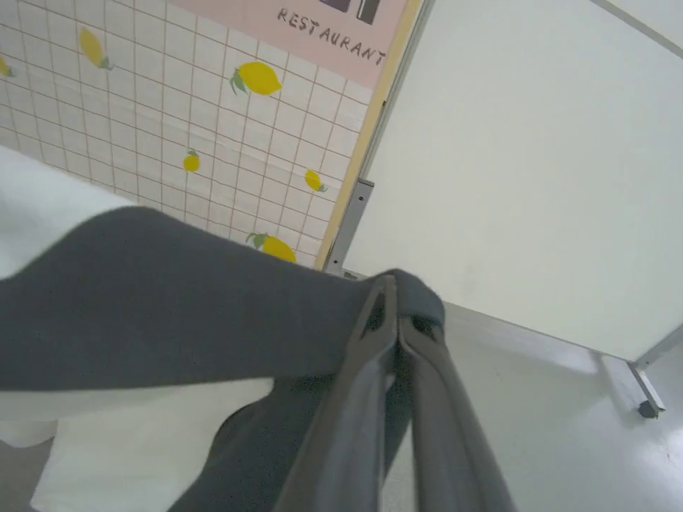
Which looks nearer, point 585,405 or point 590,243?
point 590,243

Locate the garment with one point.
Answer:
(142, 298)

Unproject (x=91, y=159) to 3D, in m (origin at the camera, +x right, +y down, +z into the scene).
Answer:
(-0.497, -0.193, 0.746)

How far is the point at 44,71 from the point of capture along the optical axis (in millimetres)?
652

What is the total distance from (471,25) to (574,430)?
108.6 cm

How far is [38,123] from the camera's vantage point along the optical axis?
0.72 meters

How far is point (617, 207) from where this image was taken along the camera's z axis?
0.79 metres

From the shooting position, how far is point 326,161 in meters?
0.66

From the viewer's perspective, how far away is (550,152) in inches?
29.23

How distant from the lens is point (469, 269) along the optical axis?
0.97 meters

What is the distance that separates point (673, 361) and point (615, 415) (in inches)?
24.01

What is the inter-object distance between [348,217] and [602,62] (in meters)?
0.64

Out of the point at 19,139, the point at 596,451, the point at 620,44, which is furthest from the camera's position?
the point at 596,451

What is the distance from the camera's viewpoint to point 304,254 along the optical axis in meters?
0.80

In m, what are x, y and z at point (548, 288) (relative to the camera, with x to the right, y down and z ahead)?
(0.610, 0.096, 0.965)

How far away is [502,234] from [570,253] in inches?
8.02

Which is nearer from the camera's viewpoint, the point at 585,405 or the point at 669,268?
the point at 669,268

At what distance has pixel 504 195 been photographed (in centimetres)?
82.4
